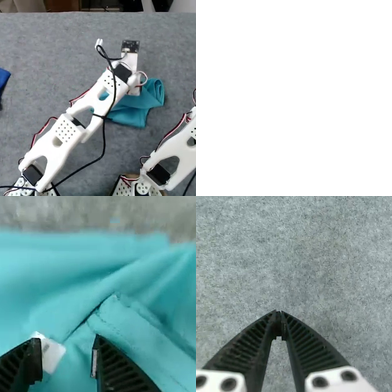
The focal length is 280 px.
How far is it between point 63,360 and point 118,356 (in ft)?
0.105

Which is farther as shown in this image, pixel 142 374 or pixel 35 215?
pixel 35 215

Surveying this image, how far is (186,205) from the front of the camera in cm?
16.3

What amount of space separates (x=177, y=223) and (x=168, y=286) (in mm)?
41

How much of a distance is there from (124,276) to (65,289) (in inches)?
1.08

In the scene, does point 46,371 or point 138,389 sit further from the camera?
point 46,371

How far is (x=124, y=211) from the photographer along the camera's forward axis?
0.155 metres

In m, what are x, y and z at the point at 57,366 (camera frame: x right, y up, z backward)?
(-0.019, -0.034, -0.134)

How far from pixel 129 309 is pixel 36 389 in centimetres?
5.8

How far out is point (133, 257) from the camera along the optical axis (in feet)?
0.457

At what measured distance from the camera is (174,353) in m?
0.134

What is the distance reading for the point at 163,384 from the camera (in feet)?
0.447

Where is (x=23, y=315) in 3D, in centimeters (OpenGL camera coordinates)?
(-3.5, -1.0, -13.2)

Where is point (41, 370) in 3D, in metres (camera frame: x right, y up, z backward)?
(-0.024, -0.033, -0.121)

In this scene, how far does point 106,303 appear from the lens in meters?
0.132

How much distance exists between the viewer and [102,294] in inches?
5.26

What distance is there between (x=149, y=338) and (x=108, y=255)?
0.042 meters

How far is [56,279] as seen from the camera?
13.1 centimetres

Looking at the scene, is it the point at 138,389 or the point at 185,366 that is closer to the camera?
the point at 138,389

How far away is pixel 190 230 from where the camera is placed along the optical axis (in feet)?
0.542

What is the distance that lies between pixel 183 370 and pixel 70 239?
7.8 centimetres
